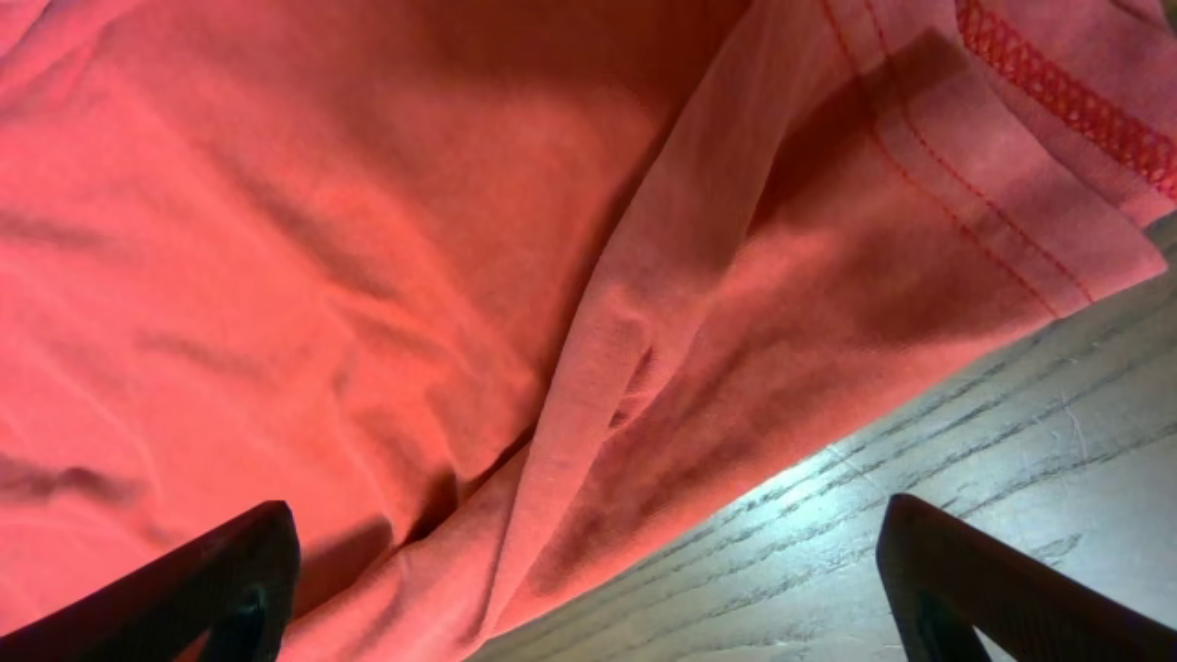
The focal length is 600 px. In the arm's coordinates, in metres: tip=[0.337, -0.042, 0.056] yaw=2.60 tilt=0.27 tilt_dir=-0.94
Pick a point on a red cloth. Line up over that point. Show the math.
Red cloth: at (475, 267)
Spot straight below the gripper: (646, 386)
Error right in the picture: about -0.047 m
Error up in the picture: about 0.028 m
Picture right, in the arm's axes = (cos(yaw), sin(yaw)) = (cos(2.60), sin(2.60)) = (-0.857, 0.516)
Picture up, in the arm's axes = (-sin(yaw), cos(yaw)) = (-0.516, -0.857)
Move = error right * picture right + error up * picture up = -0.047 * (-0.857, 0.516) + 0.028 * (-0.516, -0.857) = (0.026, -0.048) m
Goal = tip + move = (0.337, -0.042) + (0.026, -0.048) = (0.363, -0.090) m
Length of the move = sqrt(0.026^2 + (-0.048)^2) = 0.055 m
Lined up to begin with (within 0.02 m)? 0.055 >= 0.02, so no
